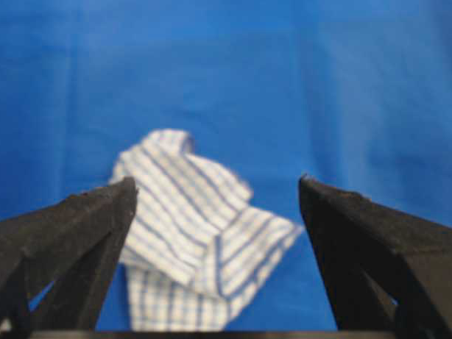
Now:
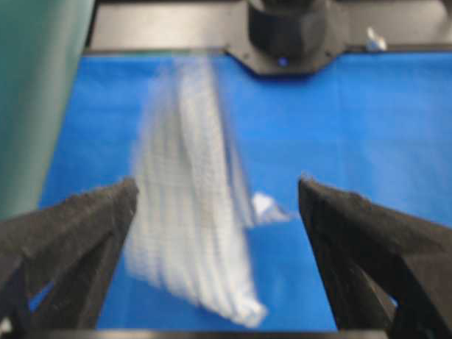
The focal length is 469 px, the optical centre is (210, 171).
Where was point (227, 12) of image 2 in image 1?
out of view
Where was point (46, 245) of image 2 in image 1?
on the gripper
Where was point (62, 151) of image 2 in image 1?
out of view
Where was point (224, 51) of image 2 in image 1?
out of view
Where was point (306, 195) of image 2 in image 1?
on the gripper
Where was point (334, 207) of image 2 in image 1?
on the gripper
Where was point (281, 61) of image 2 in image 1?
out of view
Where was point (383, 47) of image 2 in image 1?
out of view
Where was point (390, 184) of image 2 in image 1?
[346, 70]
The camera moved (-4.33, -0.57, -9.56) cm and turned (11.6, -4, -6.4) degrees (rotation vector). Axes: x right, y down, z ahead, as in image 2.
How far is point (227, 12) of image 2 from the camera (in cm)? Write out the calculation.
Same point in image 1: out of view, so can't triangulate
Estimated depth ≈ 79.0 cm
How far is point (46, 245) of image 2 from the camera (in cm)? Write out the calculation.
Same point in image 1: it moves with the camera, so can't triangulate
Estimated depth ≈ 9.9 cm
